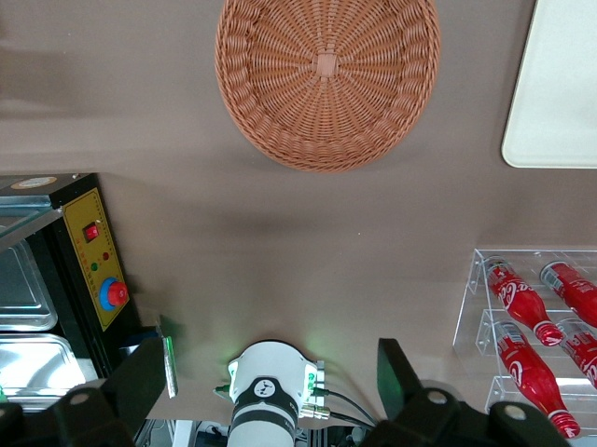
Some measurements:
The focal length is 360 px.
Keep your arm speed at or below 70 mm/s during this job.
Q1. Tell me the distance from the viewpoint to pixel (8, 149).
A1. 60.2 cm

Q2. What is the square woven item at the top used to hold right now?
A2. It's round, not square, and looks empty.

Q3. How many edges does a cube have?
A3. A cube has 12 edges.

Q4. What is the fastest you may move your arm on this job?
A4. You may move your arm at up to 70 mm/s.

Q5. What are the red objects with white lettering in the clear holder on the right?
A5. Bottles

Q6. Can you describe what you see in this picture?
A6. A round wicker basket, a white tray, red bottles in a clear rack and a black machine with a yellow control panel sit on a brownish surface, with a white robot part and black gripper fingers at the bottom.

